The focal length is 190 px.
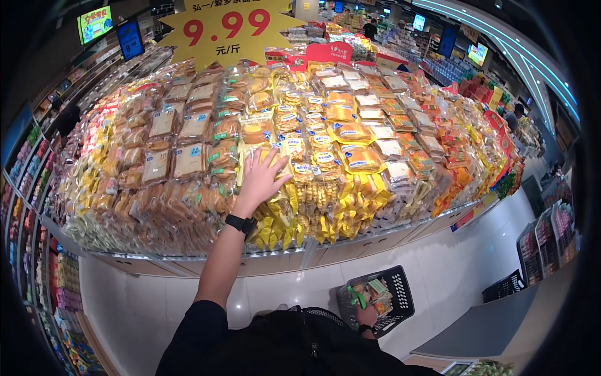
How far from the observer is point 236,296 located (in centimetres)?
129.3

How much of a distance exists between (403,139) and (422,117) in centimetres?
17.3

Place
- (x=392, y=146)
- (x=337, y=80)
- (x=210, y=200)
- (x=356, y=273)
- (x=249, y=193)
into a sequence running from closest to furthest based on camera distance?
(x=249, y=193), (x=210, y=200), (x=392, y=146), (x=337, y=80), (x=356, y=273)

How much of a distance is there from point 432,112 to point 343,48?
60.3 cm

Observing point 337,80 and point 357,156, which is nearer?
point 357,156

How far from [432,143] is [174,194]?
1.025 meters

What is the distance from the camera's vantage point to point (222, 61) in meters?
0.790

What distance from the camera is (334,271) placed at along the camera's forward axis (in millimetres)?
1456

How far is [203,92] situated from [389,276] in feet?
5.034

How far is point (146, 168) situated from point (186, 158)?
0.562 feet

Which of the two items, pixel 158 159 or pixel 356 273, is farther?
pixel 356 273

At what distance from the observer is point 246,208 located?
0.433m

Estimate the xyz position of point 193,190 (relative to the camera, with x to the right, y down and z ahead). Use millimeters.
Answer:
(-329, 15, 572)

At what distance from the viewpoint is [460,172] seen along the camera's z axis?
642mm

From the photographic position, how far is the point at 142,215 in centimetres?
48.9

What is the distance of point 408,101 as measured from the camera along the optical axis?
0.758m

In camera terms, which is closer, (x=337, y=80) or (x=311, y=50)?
(x=337, y=80)

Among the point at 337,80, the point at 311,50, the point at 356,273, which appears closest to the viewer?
the point at 337,80

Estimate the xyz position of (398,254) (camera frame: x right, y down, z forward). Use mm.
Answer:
(953, 617, 1485)

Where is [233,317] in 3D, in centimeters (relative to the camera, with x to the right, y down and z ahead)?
(-44.6, 98.2, 113.9)

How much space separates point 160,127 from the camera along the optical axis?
58.6 centimetres

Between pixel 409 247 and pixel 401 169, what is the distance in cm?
131.8

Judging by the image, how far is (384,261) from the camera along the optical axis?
1467 millimetres
